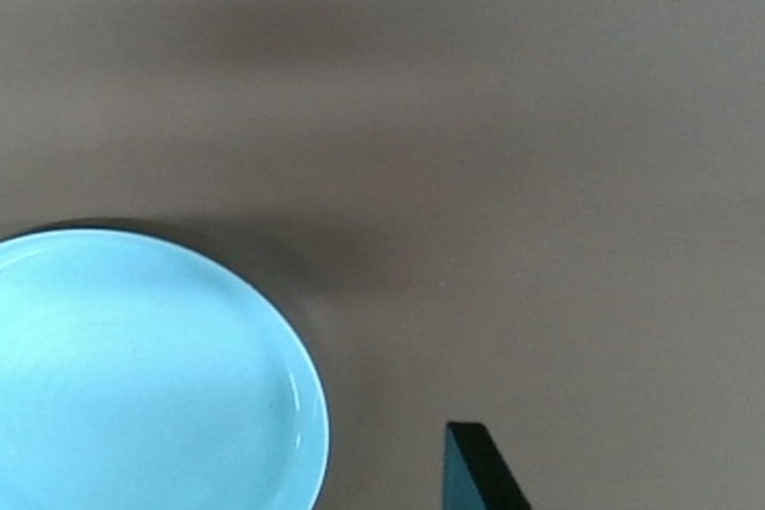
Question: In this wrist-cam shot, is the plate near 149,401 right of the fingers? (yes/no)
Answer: no

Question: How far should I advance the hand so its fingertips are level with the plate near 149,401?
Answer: 162 millimetres

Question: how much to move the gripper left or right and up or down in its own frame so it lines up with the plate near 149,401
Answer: 40 millimetres to the left, then 63 millimetres down

